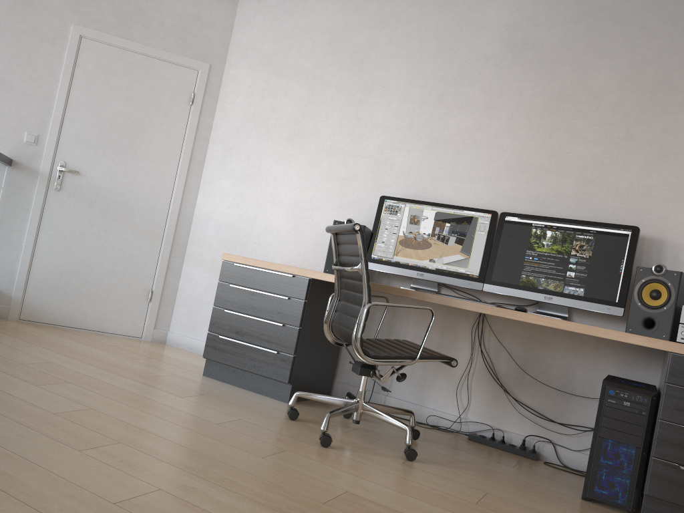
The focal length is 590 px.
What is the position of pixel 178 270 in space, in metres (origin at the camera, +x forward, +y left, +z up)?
(4.46, 1.23, -0.11)

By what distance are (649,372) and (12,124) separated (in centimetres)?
427

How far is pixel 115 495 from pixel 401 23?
3283 mm

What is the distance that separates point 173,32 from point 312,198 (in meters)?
1.70

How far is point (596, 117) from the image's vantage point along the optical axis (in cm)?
326

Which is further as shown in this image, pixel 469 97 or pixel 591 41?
pixel 469 97

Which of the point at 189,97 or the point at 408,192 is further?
the point at 189,97

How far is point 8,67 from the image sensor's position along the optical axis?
4089mm

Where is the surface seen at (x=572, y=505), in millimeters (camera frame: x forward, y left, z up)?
(2468, -961, -1037)

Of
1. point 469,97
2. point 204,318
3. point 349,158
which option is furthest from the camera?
point 204,318

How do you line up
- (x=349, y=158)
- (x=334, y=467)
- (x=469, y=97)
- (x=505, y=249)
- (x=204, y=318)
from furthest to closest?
(x=204, y=318) → (x=349, y=158) → (x=469, y=97) → (x=505, y=249) → (x=334, y=467)

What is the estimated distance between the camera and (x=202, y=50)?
4.47 metres

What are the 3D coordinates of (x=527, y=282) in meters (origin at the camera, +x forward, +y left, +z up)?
(3.17, -0.99, -0.14)

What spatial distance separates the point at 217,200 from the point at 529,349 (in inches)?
96.2

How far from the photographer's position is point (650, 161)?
3110mm

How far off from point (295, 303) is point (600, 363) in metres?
1.65

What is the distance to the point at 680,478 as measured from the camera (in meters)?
2.37

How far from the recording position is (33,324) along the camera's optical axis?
163 inches

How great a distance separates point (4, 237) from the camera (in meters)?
4.11

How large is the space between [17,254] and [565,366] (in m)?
3.64

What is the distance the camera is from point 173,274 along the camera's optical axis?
445 centimetres

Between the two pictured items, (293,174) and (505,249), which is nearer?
(505,249)

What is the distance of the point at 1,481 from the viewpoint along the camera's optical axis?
163 cm
